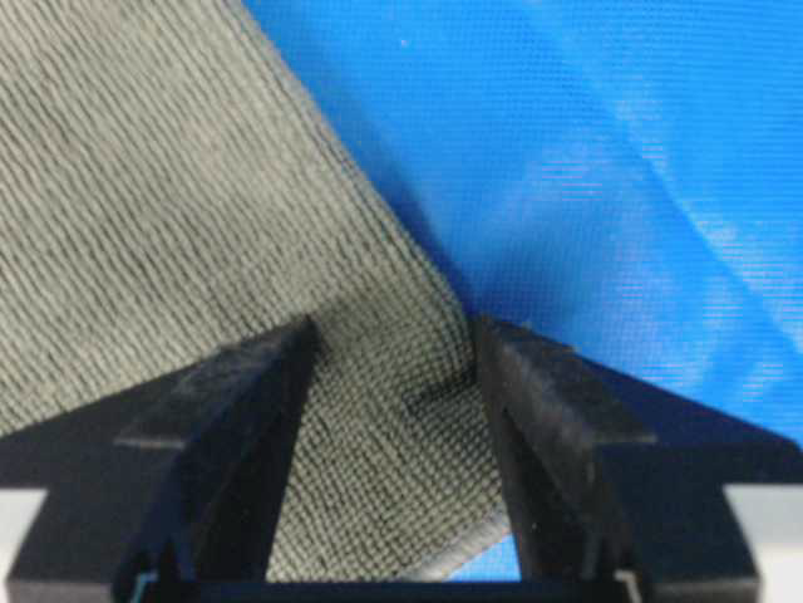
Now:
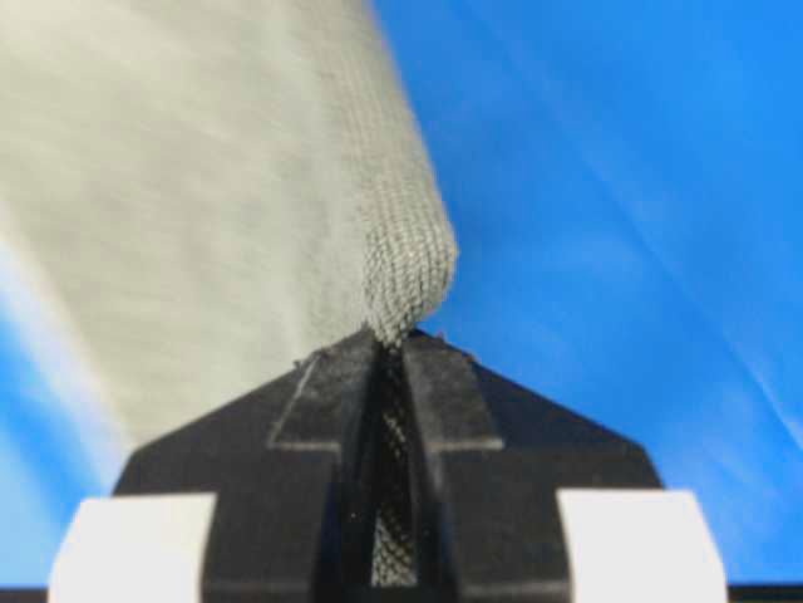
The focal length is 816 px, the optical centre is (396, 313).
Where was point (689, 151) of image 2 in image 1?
out of view
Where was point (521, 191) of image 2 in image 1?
out of view
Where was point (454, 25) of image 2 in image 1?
out of view
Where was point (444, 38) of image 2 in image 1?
out of view
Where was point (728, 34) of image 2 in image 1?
out of view
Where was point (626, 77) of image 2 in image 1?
out of view
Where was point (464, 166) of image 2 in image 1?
out of view
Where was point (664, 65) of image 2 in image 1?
out of view
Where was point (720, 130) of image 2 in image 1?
out of view
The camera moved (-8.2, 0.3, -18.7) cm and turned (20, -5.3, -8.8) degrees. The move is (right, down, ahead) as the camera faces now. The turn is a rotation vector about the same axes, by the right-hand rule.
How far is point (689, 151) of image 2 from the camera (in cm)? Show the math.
Match in image 1: out of view, so can't triangulate
Estimated depth ~ 34.7 cm
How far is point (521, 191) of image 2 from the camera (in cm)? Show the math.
Match in image 1: out of view, so can't triangulate
Estimated depth ~ 35.3 cm
